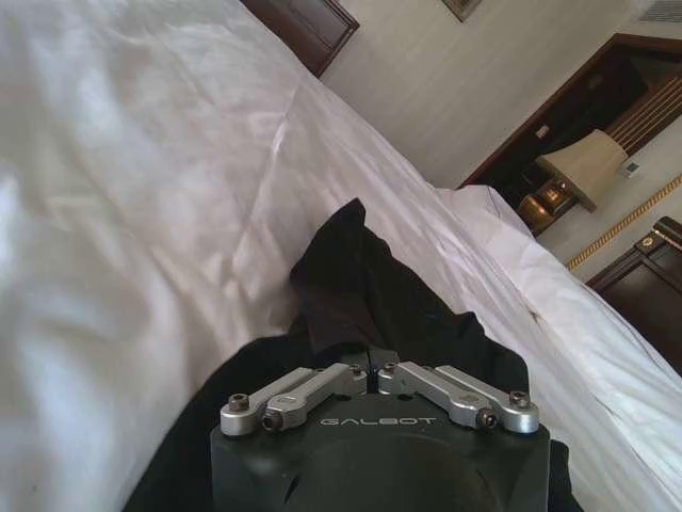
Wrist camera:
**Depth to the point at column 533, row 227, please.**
About 246.3 centimeters from the camera.

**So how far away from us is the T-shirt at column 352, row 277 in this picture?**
It's 36.8 centimeters away.

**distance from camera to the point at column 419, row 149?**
About 352.2 centimeters from the camera.

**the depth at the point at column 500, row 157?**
It's roughly 344.7 centimeters from the lens.

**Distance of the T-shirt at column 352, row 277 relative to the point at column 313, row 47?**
About 264.4 centimeters, straight-line.

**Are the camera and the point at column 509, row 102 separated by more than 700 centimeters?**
No.

